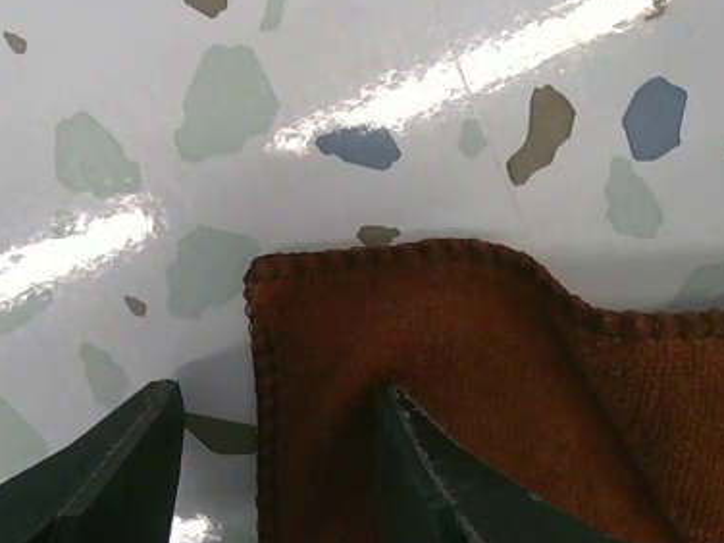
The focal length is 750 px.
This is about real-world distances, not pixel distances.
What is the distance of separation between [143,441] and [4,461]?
0.061 meters

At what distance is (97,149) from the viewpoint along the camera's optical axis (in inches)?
5.72

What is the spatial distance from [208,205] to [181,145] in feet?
0.042

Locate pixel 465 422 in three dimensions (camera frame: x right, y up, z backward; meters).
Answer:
(0.020, -0.030, -0.151)

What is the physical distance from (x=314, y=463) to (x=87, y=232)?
0.065m

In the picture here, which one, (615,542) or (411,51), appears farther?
(411,51)

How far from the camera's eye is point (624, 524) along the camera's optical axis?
15.3 cm

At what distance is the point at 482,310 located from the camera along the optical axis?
5.84 inches

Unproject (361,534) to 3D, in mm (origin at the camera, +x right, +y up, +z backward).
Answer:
(0, -54, -153)

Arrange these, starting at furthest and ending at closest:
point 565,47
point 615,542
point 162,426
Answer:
point 565,47 → point 162,426 → point 615,542

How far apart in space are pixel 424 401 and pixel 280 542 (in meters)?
0.042

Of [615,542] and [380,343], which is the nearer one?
[615,542]

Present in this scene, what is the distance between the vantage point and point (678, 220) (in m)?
0.151

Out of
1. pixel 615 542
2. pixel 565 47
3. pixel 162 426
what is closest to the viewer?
pixel 615 542

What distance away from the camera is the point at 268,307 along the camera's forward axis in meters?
0.147

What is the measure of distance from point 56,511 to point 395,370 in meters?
0.079

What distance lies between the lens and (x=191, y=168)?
146mm

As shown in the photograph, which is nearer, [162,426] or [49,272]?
[162,426]

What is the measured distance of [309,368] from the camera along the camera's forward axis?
14.9 centimetres

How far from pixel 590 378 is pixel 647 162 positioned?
4.3 cm

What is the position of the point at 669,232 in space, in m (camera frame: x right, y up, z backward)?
(0.060, 0.008, -0.151)

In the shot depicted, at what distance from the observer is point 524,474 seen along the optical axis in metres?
0.152

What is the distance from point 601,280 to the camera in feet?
0.497
